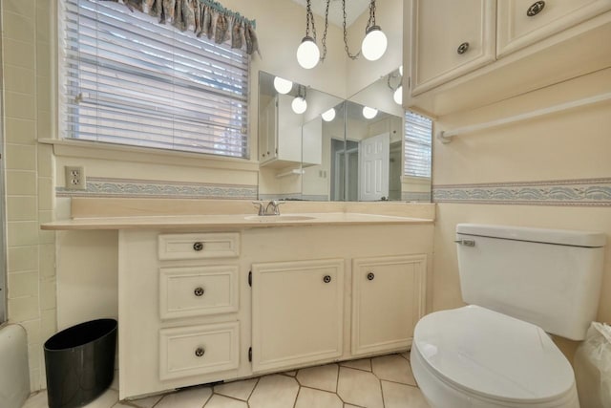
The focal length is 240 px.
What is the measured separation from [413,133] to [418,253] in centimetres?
74

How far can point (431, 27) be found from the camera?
3.29 ft

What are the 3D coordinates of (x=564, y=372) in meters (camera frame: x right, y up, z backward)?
(0.63, -0.41, -0.58)

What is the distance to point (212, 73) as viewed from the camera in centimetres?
146

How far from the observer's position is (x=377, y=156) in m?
1.69

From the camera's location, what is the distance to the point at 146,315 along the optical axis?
3.06ft

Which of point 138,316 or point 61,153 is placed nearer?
point 138,316

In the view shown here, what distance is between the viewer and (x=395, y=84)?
5.02ft

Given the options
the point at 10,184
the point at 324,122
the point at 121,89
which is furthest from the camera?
the point at 324,122

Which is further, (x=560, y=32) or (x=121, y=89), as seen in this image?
(x=121, y=89)

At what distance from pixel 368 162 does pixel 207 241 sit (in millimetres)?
1260

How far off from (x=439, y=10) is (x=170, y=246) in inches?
57.3

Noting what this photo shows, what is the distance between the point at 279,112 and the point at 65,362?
5.49ft

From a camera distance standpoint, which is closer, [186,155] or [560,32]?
[560,32]

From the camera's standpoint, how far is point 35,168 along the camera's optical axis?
1.04 m

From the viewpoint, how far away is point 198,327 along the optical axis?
3.21 ft

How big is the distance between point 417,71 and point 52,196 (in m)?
1.76

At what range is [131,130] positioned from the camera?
127 cm

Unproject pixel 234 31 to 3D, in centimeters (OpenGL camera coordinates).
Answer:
(-44, 108, -146)

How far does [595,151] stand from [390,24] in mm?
1370

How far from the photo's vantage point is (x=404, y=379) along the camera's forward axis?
1.12 m

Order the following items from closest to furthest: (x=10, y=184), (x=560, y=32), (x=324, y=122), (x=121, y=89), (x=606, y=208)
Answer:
(x=560, y=32)
(x=606, y=208)
(x=10, y=184)
(x=121, y=89)
(x=324, y=122)

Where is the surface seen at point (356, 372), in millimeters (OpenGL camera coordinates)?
(252, -830, -1161)
